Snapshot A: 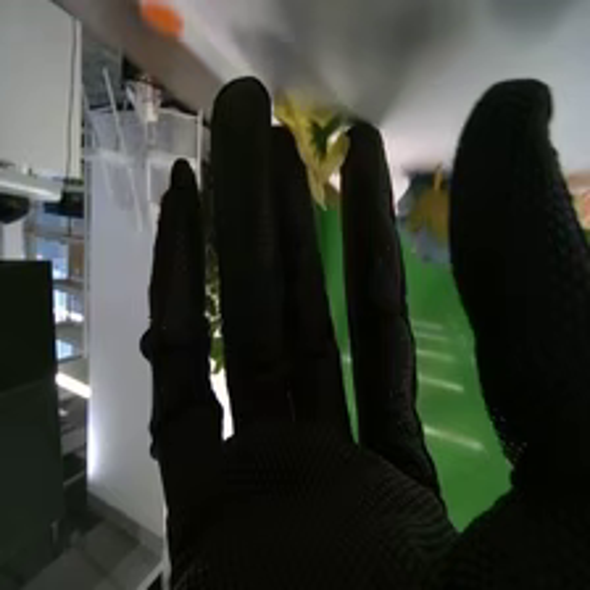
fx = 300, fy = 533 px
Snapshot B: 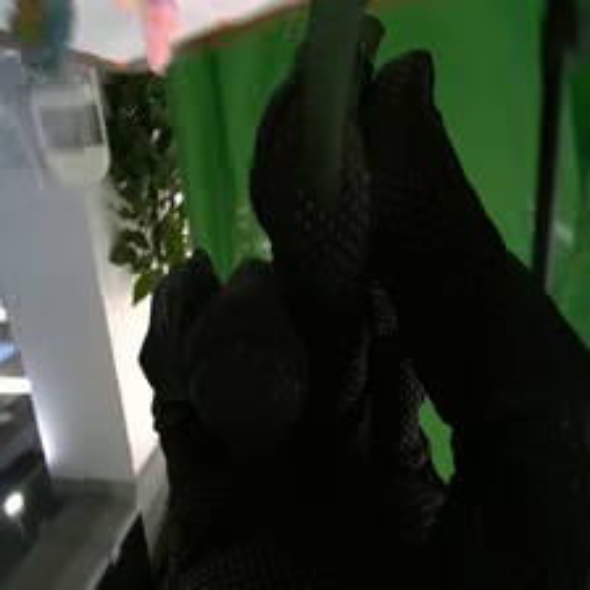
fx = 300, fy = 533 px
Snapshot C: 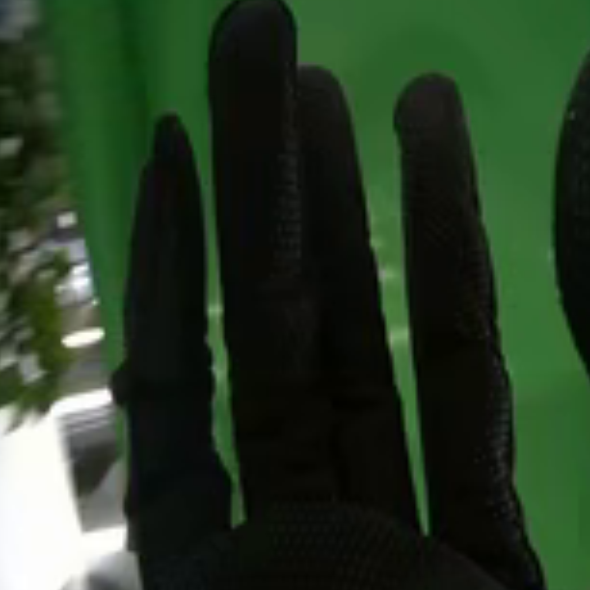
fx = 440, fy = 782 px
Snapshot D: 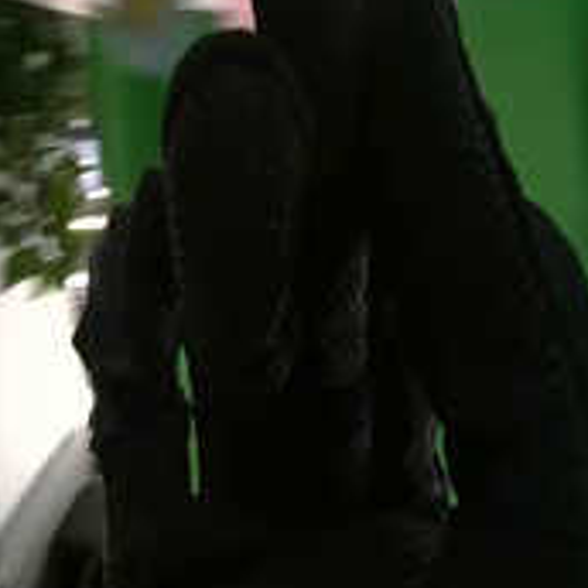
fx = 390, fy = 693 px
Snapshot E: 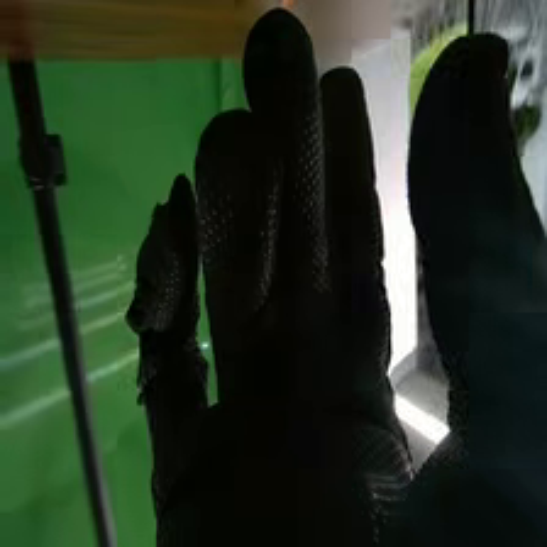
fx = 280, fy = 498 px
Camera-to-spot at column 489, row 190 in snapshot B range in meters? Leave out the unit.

1.09

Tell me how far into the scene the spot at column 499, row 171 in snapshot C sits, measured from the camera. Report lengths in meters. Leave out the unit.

1.16

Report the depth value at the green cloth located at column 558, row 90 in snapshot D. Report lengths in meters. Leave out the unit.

1.18

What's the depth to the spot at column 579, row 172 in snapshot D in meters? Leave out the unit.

1.21

